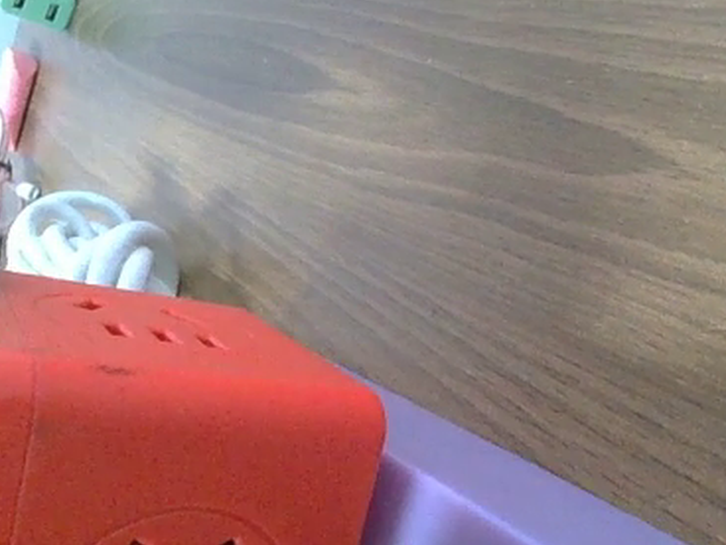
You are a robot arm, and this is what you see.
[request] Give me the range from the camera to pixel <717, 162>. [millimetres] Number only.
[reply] 112
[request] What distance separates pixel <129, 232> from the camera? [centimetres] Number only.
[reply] 23.0
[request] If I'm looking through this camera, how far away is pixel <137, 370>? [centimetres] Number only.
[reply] 8.6
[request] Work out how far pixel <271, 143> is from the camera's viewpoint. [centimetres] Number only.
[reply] 23.1
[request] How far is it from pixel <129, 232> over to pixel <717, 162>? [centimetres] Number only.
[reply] 16.8
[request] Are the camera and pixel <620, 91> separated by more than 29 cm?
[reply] No.
